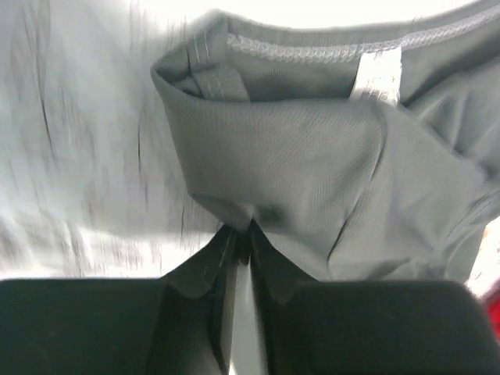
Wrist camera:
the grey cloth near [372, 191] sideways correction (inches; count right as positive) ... +3
